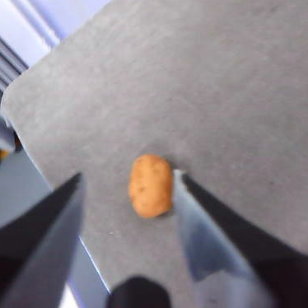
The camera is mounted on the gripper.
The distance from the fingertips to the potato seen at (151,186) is 15 inches.
